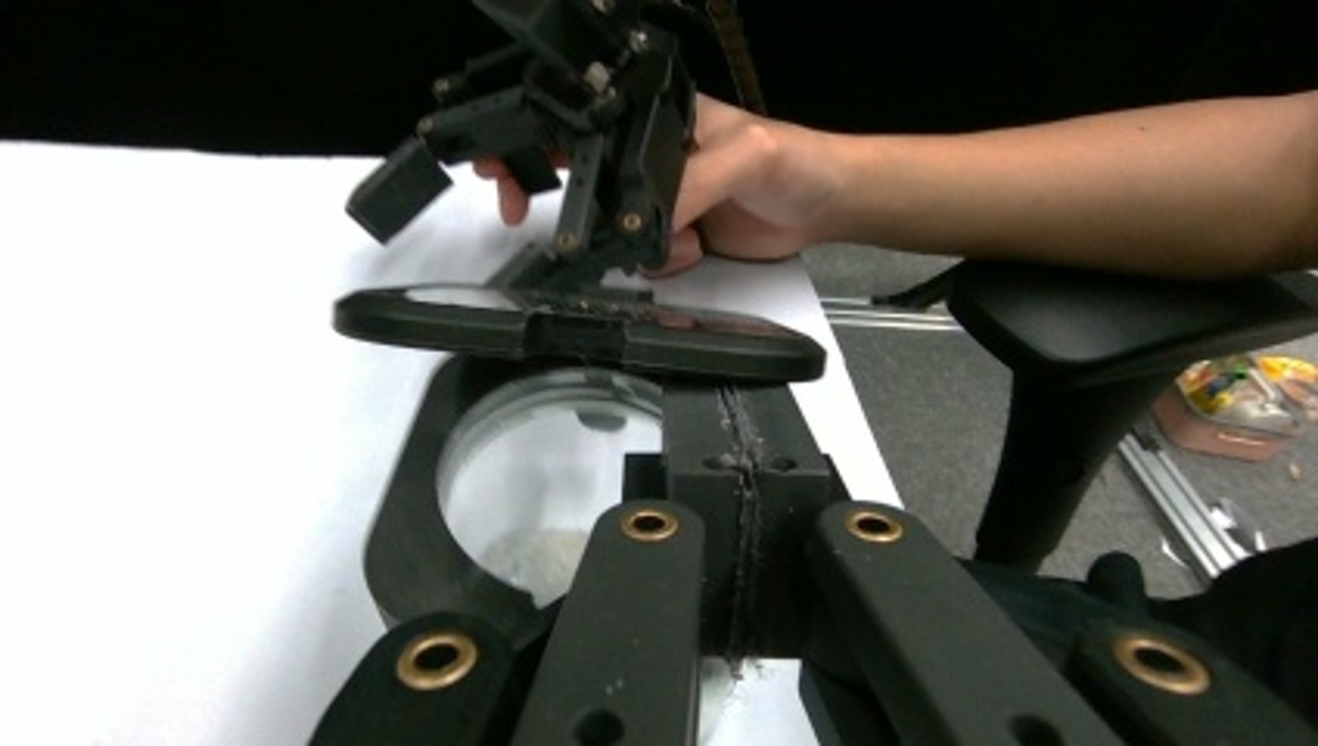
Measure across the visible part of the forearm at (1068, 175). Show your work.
Physical size ≈ 6.8 cm
Edge pixels: (1065, 121), (1075, 264)
Apparent size = √((1075 - 1065)² + (264 - 121)²) = 143 px
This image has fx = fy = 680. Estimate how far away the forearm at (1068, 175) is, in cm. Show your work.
Depth = focal length × physical size / apparent size = 680 × 6.8 / 143 = 32.3 cm
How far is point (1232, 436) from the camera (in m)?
1.16
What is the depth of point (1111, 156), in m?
0.31
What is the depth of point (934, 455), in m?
1.15
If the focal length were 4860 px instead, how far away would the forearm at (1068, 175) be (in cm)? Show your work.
Depth = focal length × physical size / apparent size = 4860 × 6.8 / 143 = 231.1 cm
